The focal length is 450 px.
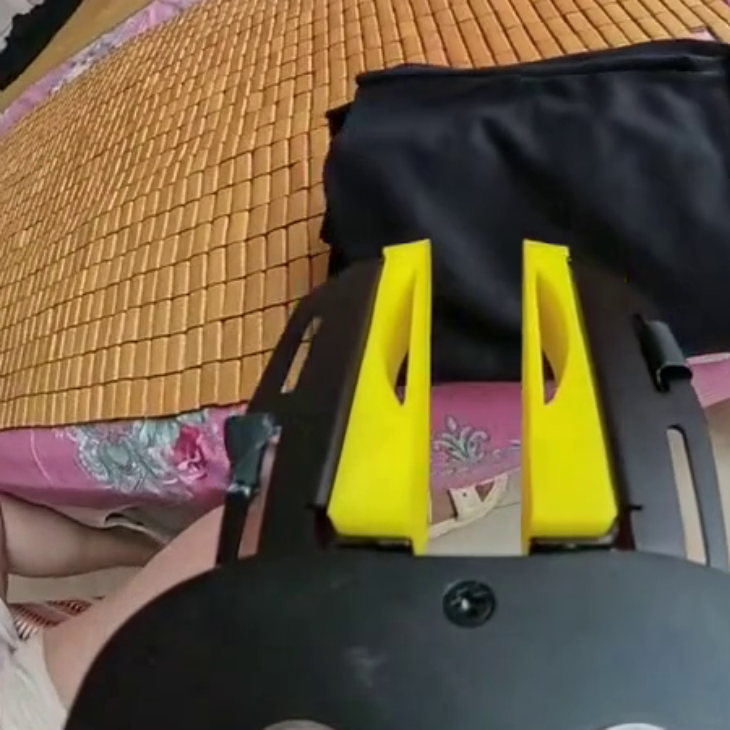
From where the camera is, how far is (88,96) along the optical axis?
2.471ft

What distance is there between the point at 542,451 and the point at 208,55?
30.73 inches

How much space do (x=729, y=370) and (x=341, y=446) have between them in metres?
0.317

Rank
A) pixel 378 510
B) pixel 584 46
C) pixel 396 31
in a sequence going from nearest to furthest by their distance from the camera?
pixel 378 510
pixel 584 46
pixel 396 31

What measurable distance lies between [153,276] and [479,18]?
470 millimetres

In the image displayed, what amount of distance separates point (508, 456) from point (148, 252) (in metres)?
0.437

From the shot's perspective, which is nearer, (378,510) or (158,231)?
(378,510)

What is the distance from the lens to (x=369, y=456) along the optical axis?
75 millimetres

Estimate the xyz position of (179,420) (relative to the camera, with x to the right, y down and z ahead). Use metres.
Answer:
(-0.171, 0.056, 0.417)

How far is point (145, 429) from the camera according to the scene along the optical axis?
434mm

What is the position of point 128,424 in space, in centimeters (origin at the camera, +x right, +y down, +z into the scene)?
(-23.6, 6.7, 44.1)

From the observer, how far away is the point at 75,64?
89.4cm

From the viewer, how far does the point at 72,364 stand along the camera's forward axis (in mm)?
497

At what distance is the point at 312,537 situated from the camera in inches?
2.61

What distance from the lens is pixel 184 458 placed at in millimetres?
420

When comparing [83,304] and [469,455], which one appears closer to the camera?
[469,455]

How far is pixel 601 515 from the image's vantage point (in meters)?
0.060

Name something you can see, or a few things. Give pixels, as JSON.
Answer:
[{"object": "folded black long sleeve", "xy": [599, 182]}]
